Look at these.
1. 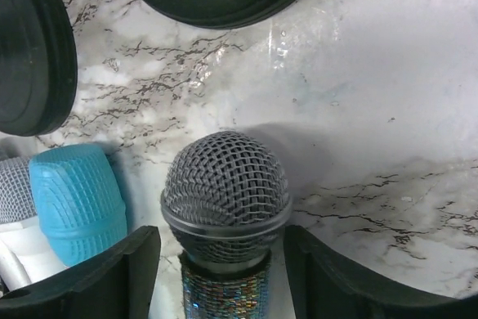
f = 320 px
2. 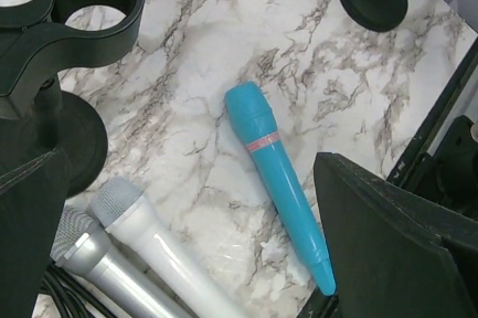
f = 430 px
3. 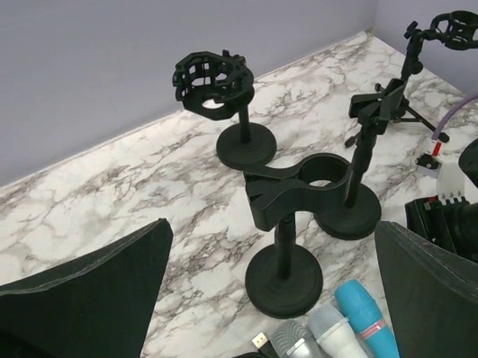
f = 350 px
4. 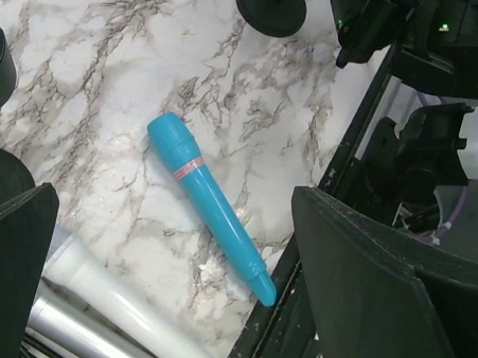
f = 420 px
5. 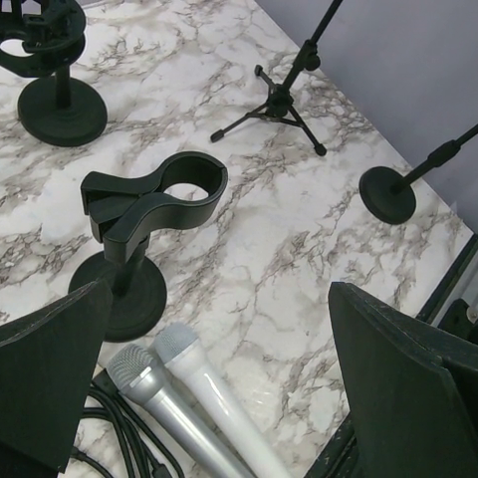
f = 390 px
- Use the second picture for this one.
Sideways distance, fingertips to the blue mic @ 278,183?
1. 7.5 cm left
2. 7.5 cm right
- 2
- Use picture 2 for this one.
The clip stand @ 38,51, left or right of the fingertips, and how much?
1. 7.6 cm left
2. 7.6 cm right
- 1
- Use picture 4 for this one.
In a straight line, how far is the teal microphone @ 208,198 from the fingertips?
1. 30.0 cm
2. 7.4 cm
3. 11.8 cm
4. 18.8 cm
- 1
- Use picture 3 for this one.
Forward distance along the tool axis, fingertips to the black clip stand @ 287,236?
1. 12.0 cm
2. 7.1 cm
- 1
